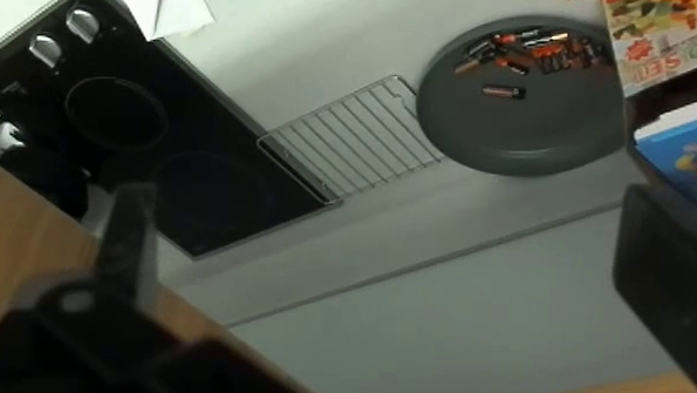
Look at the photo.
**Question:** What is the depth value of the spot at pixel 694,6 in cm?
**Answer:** 86.8

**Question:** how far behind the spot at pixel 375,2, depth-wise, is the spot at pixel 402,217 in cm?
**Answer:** 26.8

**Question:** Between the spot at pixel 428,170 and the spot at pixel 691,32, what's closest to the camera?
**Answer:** spot at pixel 691,32

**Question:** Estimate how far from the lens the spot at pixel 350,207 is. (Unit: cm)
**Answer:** 127.0

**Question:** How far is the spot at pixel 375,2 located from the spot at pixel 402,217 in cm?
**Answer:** 36.8

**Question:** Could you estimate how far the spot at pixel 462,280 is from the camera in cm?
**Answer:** 115.7

